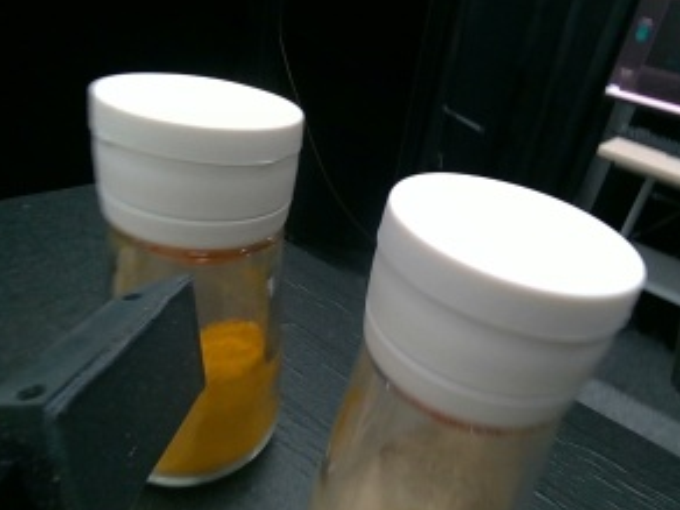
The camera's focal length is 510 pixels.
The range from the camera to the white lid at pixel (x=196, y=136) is 12.1 centimeters.
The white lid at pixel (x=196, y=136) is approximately 5.2 centimeters in width.
